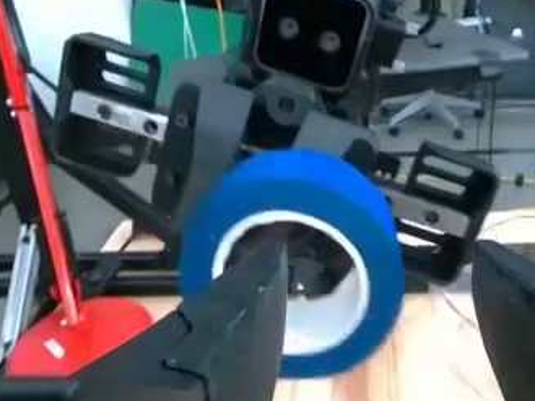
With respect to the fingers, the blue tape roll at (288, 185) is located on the left.
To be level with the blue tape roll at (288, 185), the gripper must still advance 0.030 m.
